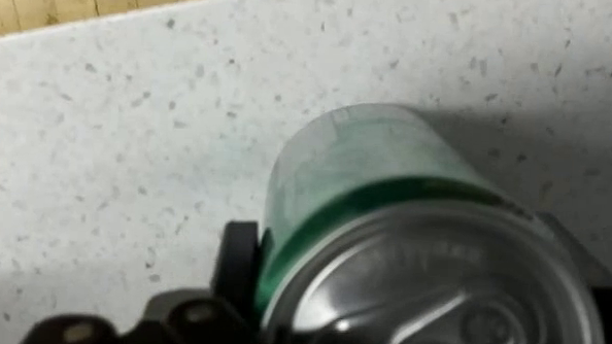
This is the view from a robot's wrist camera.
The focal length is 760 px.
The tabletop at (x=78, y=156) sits 0.21 m from the camera.
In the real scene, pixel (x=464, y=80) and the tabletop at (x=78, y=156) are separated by 0.11 m, point to point.
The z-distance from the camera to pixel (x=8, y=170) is 0.22 m.
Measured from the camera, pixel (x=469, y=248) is 0.12 m away.
